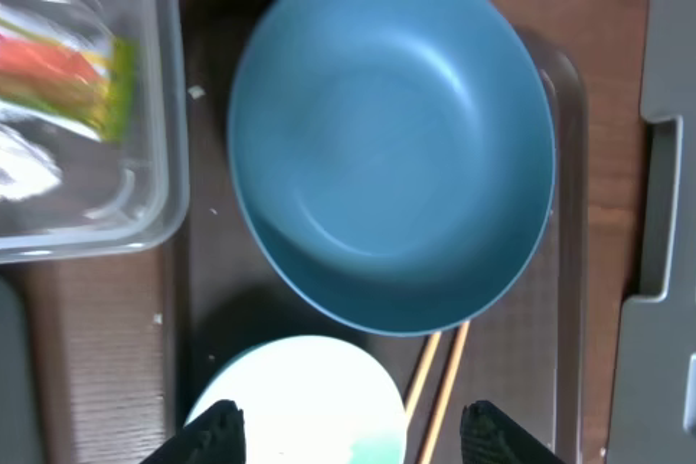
1. Is the dark brown serving tray near 239,309 at a distance of less than 5 inches from the tips of the gripper fingers?
No.
